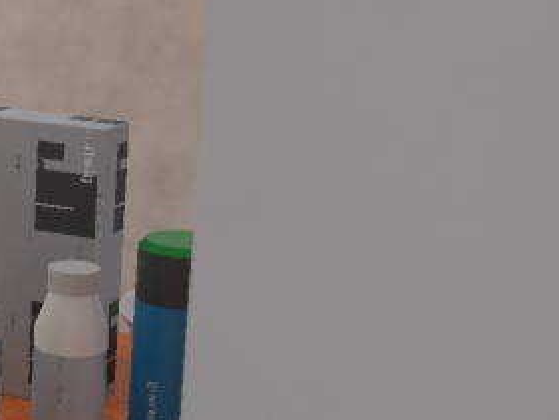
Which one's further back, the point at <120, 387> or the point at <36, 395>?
point at <120, 387>
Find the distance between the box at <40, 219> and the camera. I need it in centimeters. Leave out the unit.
94.2
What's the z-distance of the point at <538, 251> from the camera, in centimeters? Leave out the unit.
23.5
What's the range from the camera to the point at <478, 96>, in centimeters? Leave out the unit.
23.7
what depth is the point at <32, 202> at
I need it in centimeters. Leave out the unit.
94.1
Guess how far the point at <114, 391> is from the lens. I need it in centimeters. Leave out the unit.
98.9
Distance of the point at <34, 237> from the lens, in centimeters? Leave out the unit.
94.5
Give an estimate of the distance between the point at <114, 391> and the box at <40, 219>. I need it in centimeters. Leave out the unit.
12.8
